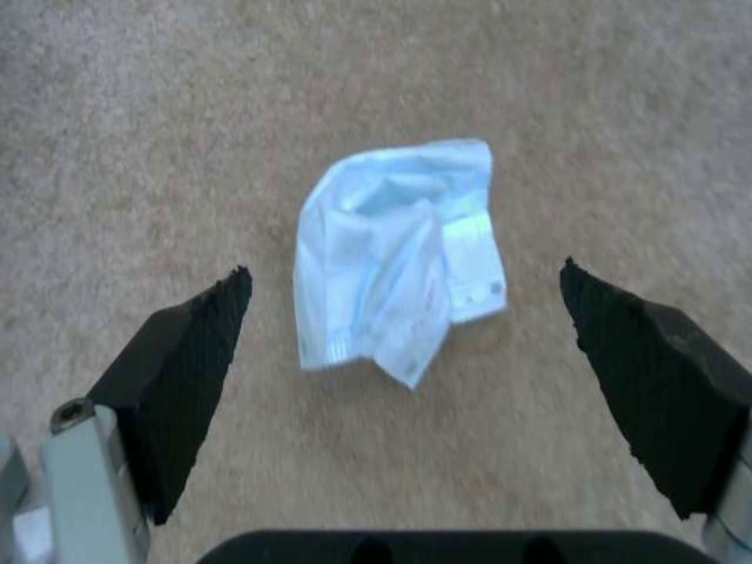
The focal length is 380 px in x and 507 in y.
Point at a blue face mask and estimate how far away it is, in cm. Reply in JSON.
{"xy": [398, 263], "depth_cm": 18.3}
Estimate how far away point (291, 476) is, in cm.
20.8
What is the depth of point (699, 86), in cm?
24.5
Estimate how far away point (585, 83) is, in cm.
23.9
